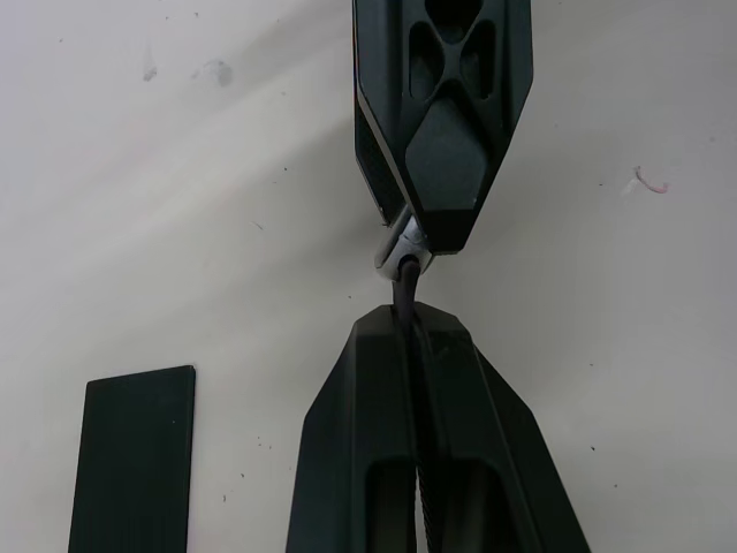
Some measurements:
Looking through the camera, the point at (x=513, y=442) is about 6.3 cm away.
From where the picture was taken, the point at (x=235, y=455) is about 16.1 cm away.
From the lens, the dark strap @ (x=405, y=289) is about 9.0 cm away.
